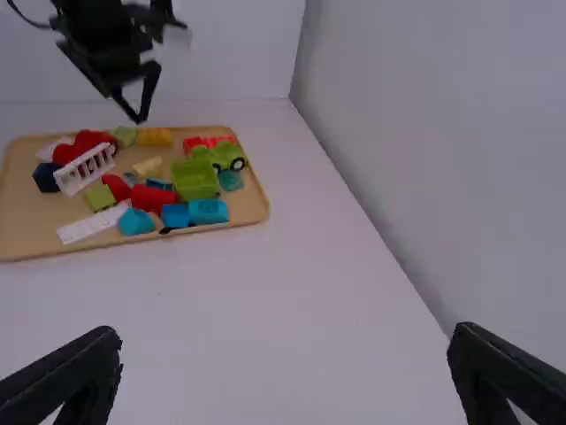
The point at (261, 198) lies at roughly 57.9 cm from the camera.
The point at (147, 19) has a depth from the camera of 39.2 cm.
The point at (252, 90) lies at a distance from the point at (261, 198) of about 35.5 cm.
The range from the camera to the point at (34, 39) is 60.5 cm.
